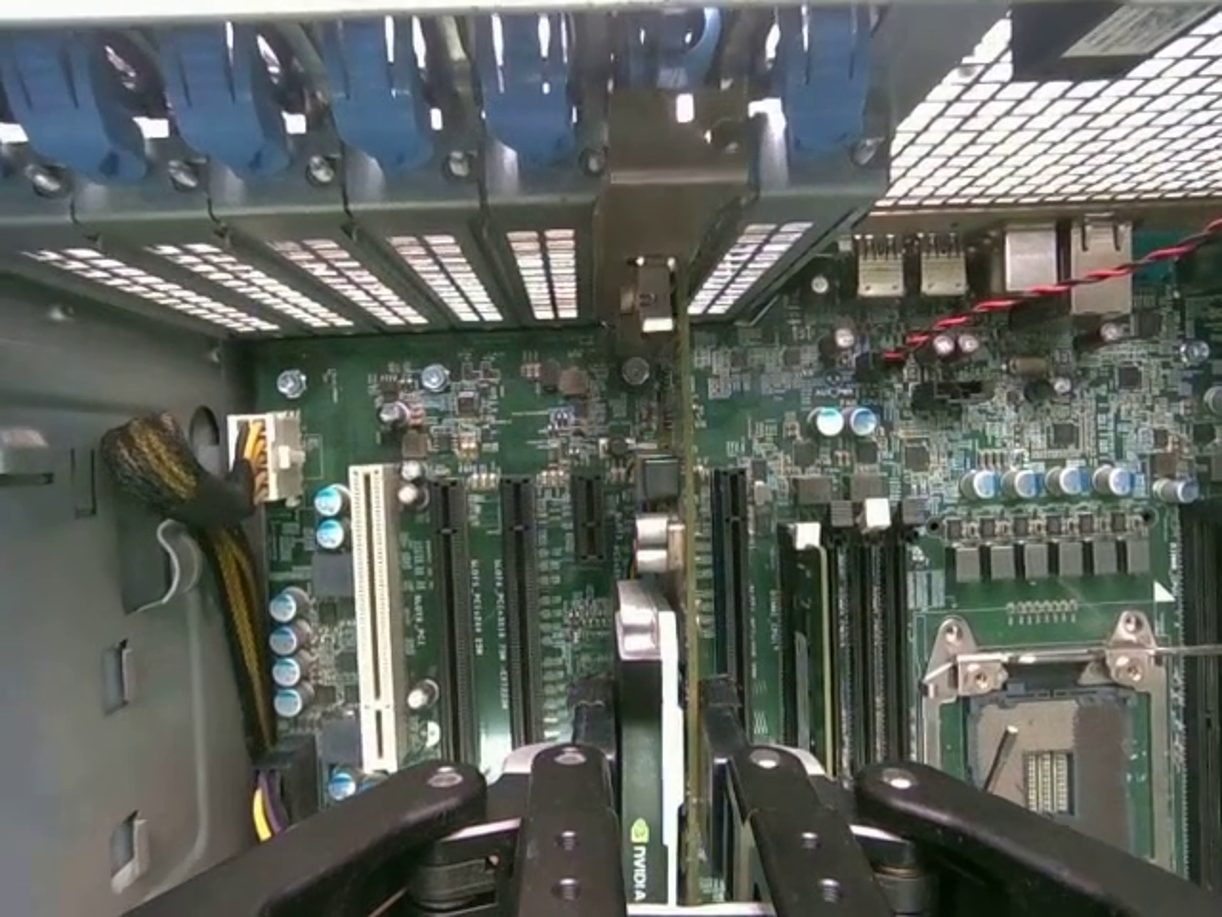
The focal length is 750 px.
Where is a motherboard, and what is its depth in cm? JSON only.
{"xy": [936, 535], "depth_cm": 22.4}
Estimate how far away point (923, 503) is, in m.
0.205
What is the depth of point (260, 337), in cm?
21.3
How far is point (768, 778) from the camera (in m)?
0.103
